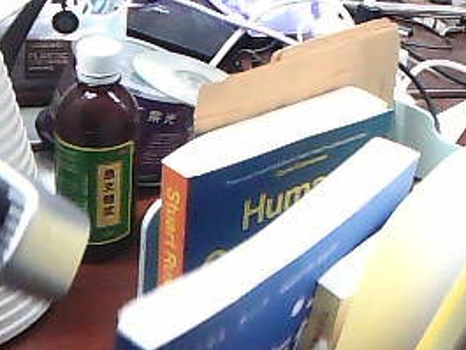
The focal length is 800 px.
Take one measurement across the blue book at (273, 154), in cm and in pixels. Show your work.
Actual size ≈ 14.7 cm
Edge pixels: (143, 237), (370, 93)
Size in pixels = √((370 − 143)² + (237 − 93)²) = 269 px
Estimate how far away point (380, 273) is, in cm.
27.8
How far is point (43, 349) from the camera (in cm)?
54.8
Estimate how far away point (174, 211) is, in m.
0.370
